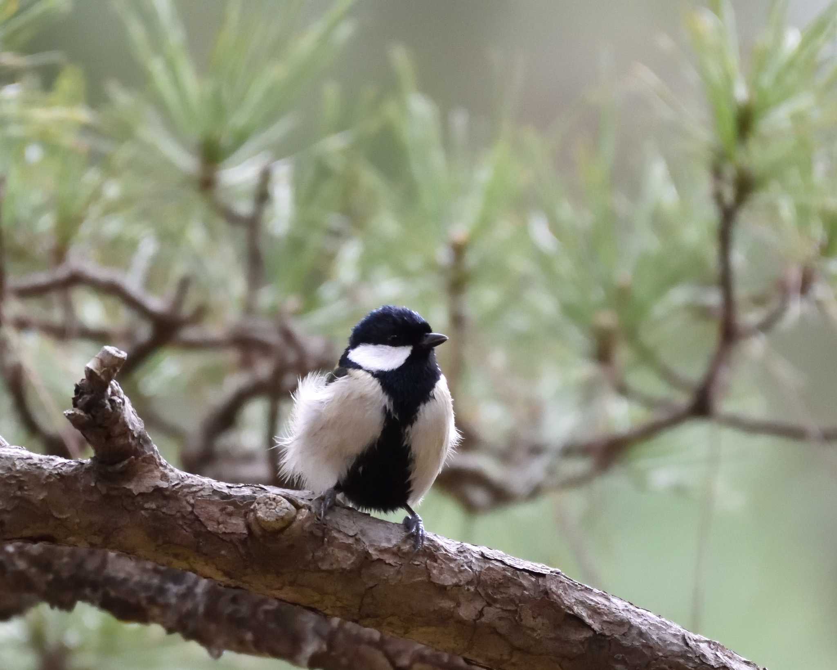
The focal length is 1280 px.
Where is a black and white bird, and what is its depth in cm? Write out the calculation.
Pixel: (374, 419)
Edges: (324, 516), (409, 310)
Size in the image = √((409 − 324)² + (516 − 310)²) = 223 px
Real size ≈ 8.3 cm
Distance = focal length × real size / size in the image = 1280 × 8.3 / 223 = 47.6 cm
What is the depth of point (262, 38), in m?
0.542
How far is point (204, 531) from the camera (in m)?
0.391
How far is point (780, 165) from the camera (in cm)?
50.5
